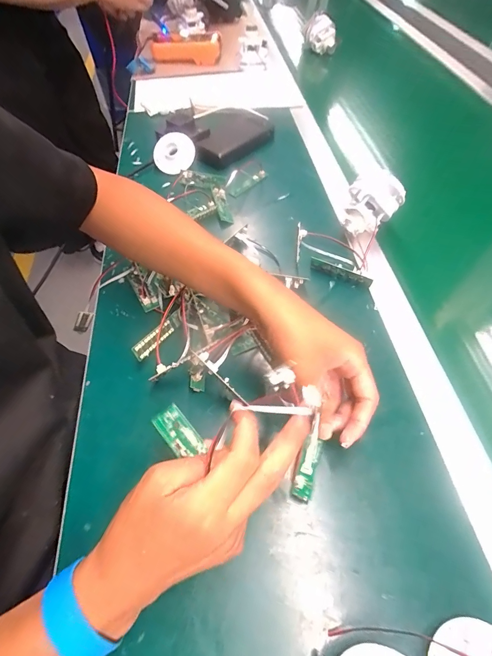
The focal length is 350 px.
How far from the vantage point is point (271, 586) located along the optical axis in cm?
27.0

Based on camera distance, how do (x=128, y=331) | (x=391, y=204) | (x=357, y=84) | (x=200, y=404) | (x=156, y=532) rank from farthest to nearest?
1. (x=357, y=84)
2. (x=391, y=204)
3. (x=128, y=331)
4. (x=200, y=404)
5. (x=156, y=532)

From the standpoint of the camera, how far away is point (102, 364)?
38.4 cm

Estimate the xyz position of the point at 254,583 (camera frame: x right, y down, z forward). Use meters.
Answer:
(0.007, 0.199, 0.272)

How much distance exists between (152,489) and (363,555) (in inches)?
7.29

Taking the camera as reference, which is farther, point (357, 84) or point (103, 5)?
point (357, 84)

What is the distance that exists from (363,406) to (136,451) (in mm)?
208

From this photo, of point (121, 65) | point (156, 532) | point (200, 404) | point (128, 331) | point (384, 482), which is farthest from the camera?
point (121, 65)

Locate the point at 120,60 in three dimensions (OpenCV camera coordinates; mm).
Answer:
(-335, -714, 926)

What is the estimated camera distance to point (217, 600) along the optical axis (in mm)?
264

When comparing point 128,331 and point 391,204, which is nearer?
point 128,331

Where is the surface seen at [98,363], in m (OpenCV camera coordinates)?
(-0.163, 0.039, 0.384)

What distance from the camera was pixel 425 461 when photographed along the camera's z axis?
0.321 metres

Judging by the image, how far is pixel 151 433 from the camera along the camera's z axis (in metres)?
0.337

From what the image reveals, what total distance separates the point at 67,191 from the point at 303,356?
0.250m

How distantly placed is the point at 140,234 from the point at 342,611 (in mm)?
358

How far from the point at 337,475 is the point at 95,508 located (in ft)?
0.700

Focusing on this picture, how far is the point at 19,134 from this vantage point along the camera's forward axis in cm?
26.9

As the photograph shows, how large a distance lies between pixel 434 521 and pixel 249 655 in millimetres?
179

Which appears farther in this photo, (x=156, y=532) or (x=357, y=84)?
(x=357, y=84)

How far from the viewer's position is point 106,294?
1.436 ft

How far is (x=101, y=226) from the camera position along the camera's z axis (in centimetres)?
36.3

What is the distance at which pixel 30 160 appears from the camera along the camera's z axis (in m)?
0.275
